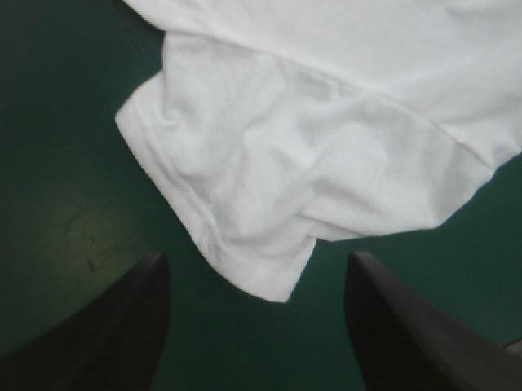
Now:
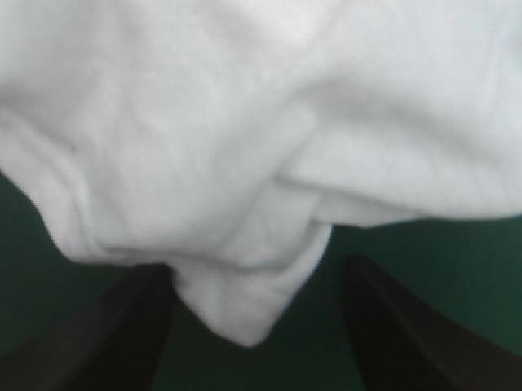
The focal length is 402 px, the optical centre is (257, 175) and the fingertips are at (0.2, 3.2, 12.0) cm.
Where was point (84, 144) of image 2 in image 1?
[214, 199]
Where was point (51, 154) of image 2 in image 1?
[198, 203]
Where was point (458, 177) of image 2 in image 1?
[366, 219]
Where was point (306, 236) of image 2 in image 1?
[305, 242]
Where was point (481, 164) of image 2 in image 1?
[374, 213]
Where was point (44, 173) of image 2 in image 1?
[192, 211]
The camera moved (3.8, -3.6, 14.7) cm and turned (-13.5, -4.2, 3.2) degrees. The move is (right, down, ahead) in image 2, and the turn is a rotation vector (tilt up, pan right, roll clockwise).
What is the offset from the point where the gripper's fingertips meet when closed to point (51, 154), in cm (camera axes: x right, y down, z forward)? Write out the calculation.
In image 1: (198, 203)
Lens distortion: small
With the camera's turn undone = (198, 203) rotated by (13.5, 4.2, -3.2) degrees = (226, 110)
Shift in x = 226 - 51 = 175 px
Pixels from centre = 226 - 257 = -31 px
Depth = (focal length * move right - pixels from centre * move ahead) / shift = (402 * 3.8 - (-31) * 14.7) / 175 = (1527.6 - (-455.7)) / 175 = 1983.3 / 175 = 11.3 cm
Right of the camera = (x - centre x) * depth / focal length = (51 - 257) * 11.3 / 402 = -5.8 cm
Down from the camera = (y - centre y) * depth / focal length = (154 - 175) * 11.3 / 402 = -0.6 cm
Offset = (right, down, depth) - fingertips = (-5.8, -0.6, 11.3) - (0.2, 3.2, 12.0) = (-6.0, -3.8, -0.7) cm
Is that point where the fingertips would close? no
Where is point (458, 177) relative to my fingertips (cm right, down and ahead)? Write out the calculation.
In image 1: (366, 219)
Lens distortion: small
With the camera's turn undone = (366, 219) rotated by (13.5, 4.2, -3.2) degrees = (399, 117)
Shift in y = 117 - 177 = -60 px
Pixels from centre = 117 - 175 = -58 px
Depth = (focal length * move down - pixels from centre * move ahead) / shift = (402 * (-3.6) - (-58) * 14.7) / (-60) = (-1447.2 - (-852.6)) / (-60) = -594.6 / (-60) = 9.9 cm
Right of the camera = (x - centre x) * depth / focal length = (458 - 257) * 9.9 / 402 = 5.0 cm
Down from the camera = (y - centre y) * depth / focal length = (177 - 175) * 9.9 / 402 = 0.0 cm
Offset = (right, down, depth) - fingertips = (5.0, 0.0, 9.9) - (0.2, 3.2, 12.0) = (4.8, -3.2, -2.1) cm
Is that point where the fingertips would close? no
